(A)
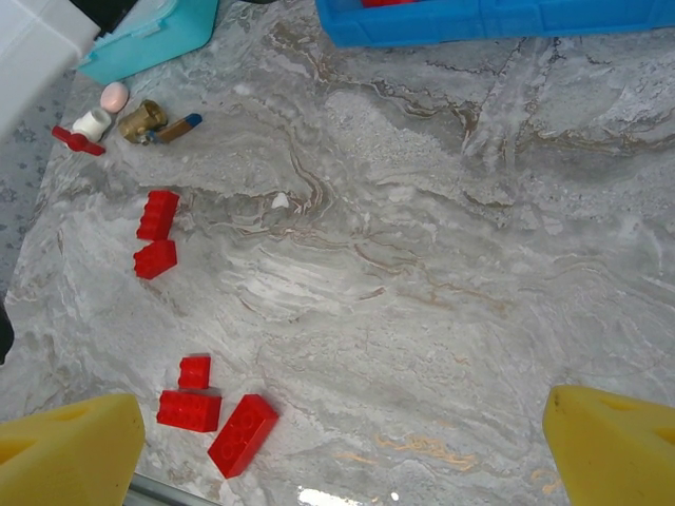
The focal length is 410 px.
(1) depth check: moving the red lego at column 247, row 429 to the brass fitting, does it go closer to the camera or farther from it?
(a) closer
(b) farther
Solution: b
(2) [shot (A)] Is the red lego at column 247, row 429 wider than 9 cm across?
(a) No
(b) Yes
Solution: a
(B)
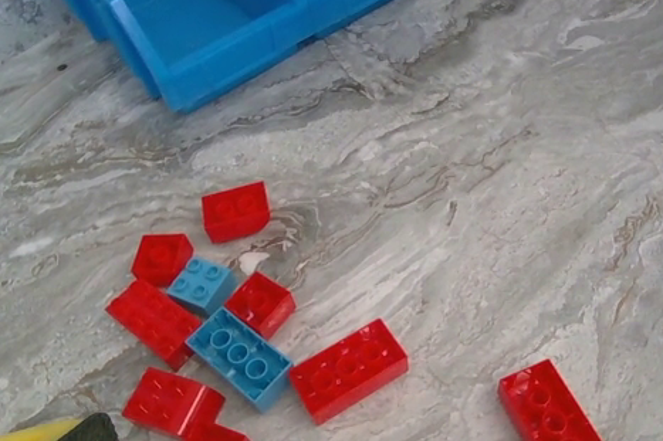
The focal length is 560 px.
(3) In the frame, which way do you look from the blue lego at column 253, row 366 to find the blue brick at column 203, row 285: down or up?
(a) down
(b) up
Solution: b
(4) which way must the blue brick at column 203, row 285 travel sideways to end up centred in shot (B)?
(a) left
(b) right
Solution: b
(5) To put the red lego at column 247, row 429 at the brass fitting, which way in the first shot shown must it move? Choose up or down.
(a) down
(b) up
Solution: b
